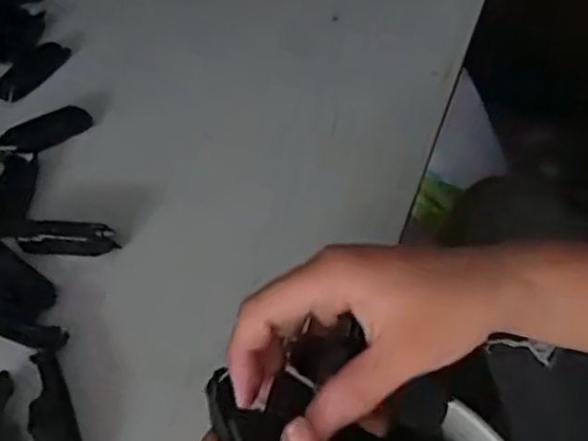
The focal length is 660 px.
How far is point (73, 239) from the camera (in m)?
0.40
